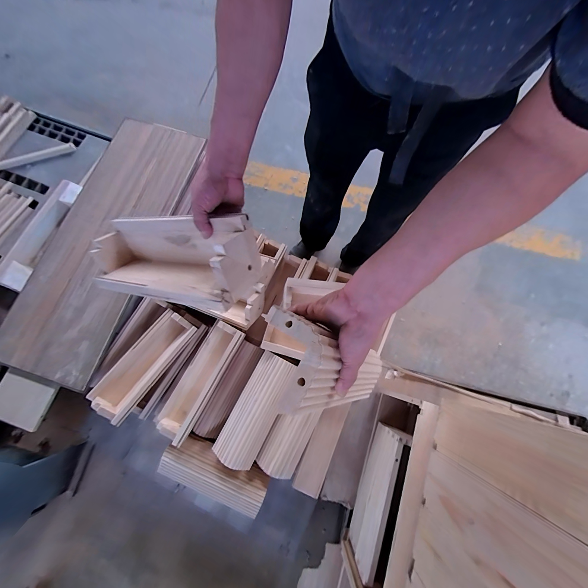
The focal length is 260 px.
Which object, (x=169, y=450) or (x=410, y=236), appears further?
(x=169, y=450)

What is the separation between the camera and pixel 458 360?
3.655 feet

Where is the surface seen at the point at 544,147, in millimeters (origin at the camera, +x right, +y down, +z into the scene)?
(219, -128, 230)

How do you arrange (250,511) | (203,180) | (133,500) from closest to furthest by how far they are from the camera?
(203,180)
(250,511)
(133,500)

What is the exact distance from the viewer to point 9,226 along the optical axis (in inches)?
40.55

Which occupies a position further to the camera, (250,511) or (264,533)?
(264,533)

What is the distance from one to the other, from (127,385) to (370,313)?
0.900 meters

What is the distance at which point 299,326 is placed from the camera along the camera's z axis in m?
0.309

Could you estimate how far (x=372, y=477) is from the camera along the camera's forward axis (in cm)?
79.1

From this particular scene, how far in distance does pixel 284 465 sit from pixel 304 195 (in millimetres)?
1139

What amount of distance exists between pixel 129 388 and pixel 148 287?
22.87 inches

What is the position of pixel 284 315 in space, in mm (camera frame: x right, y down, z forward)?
(-11, 26, 323)

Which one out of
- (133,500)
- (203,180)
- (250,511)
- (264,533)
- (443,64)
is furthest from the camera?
(133,500)

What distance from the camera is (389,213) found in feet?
2.250

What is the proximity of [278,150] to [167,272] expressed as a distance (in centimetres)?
107.3

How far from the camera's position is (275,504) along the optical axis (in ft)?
2.939

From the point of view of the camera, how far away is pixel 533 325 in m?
1.137

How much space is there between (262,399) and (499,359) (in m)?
1.027

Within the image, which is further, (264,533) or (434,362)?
(434,362)

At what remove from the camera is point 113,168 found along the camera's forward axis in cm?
105.6

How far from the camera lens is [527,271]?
3.925 feet

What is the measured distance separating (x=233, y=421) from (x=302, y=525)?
1.538 feet

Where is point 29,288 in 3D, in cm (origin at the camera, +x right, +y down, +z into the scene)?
(-89.8, -2.0, 89.0)
